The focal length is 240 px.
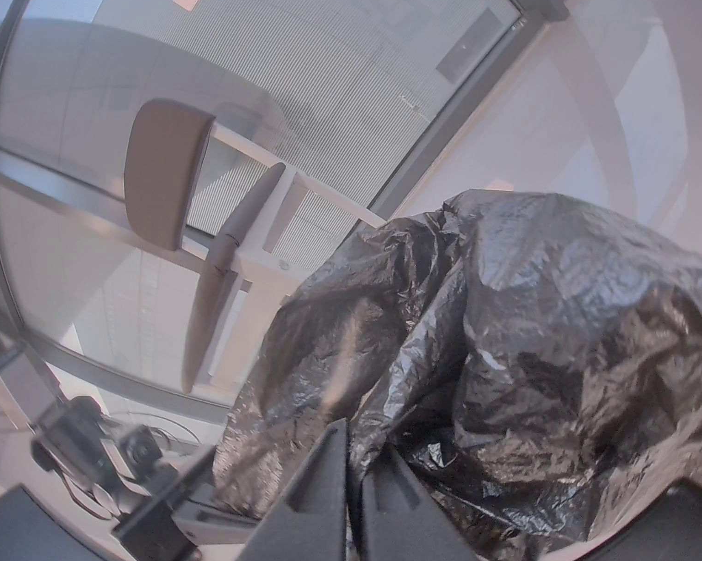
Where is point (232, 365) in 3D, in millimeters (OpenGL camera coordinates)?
(-200, -141, -366)

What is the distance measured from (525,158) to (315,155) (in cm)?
63.6

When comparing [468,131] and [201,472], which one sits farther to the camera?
[468,131]

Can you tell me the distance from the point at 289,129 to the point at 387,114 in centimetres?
33.0

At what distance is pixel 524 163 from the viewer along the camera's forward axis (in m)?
0.436

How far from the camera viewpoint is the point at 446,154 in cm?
73.5

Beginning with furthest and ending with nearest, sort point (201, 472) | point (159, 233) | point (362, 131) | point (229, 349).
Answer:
1. point (362, 131)
2. point (159, 233)
3. point (229, 349)
4. point (201, 472)

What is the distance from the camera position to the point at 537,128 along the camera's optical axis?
42.1 centimetres

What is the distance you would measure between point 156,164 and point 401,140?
0.756 metres

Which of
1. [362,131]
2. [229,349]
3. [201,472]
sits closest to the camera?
[201,472]

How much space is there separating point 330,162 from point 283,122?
20.9 centimetres

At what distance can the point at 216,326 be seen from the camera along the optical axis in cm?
28.5

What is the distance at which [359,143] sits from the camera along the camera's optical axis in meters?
0.776

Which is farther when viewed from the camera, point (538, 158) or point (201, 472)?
point (538, 158)

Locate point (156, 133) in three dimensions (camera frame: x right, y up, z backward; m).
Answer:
(-0.426, 0.332, -0.394)

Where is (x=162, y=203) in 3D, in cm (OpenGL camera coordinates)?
(-47.2, 20.2, -49.5)

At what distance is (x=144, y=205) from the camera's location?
494 mm

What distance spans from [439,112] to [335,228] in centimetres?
57.7

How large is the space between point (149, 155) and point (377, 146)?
0.691m

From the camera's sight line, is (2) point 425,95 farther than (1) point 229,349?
Yes

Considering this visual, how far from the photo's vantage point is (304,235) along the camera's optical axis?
3.020 feet

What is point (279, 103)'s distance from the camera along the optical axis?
2.150 feet

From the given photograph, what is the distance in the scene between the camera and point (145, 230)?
53.5 cm
